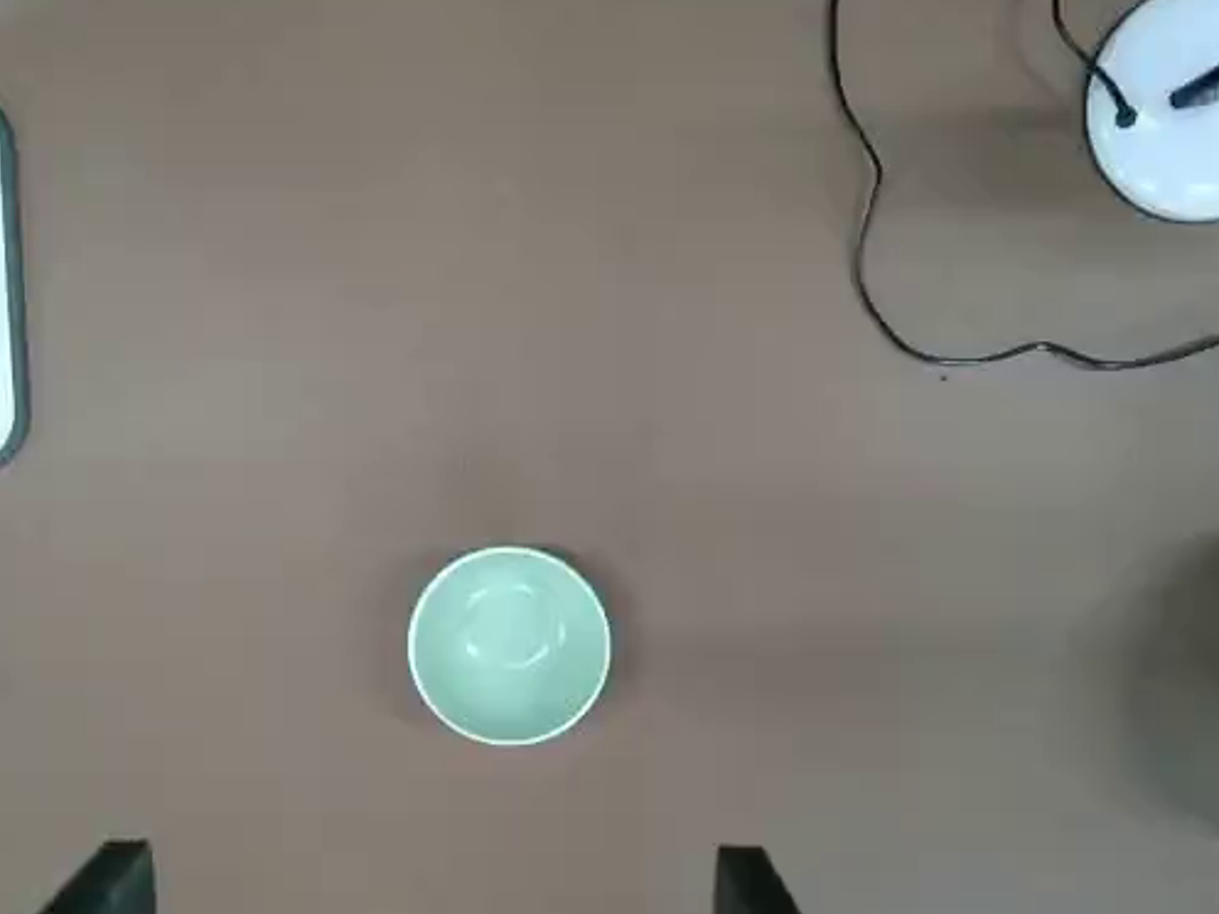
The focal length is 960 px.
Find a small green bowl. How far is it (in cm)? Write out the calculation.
Position in the image: (512, 635)
Opposite edges: (409, 647), (610, 647)
Apparent size = 610 - 409 = 201 px
Physical size ~ 12.4 cm
Depth = focal length * physical size / apparent size = 960 * 12.4 / 201 = 59.2 cm
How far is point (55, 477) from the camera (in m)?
0.625
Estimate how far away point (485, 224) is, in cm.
59.6
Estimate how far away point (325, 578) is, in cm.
62.5
